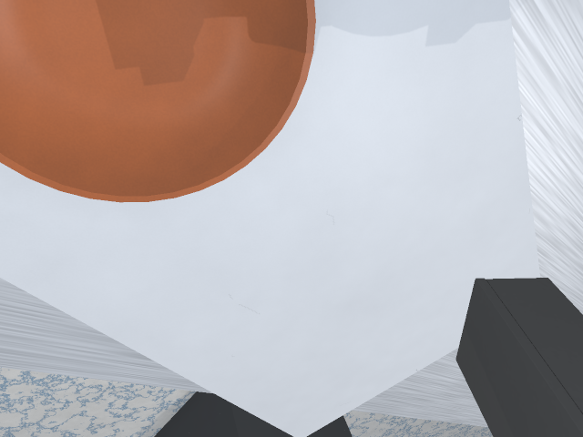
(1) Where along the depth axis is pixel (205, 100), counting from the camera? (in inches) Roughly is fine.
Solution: 7 inches.
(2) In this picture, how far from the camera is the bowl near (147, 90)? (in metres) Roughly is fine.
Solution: 0.17 metres.
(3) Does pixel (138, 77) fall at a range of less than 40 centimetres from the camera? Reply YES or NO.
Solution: YES.
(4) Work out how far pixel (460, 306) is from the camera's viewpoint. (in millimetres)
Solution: 367 millimetres.
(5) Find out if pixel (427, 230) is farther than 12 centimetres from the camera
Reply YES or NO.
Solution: YES.
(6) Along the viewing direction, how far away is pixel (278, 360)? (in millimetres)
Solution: 329 millimetres.
